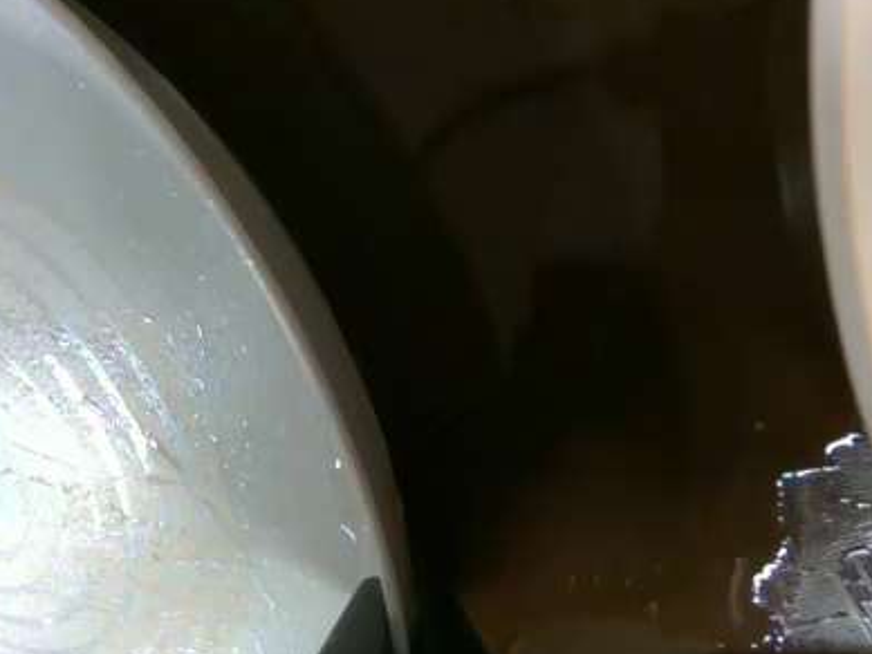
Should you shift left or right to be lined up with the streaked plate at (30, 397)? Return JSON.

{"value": "left"}

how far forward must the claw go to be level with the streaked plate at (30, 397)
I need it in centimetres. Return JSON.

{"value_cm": 2.9}

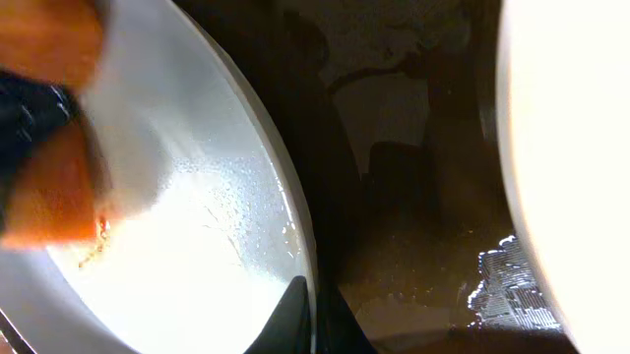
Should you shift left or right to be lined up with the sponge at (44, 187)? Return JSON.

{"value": "left"}

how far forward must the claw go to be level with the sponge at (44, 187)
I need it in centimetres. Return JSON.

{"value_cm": 2.9}

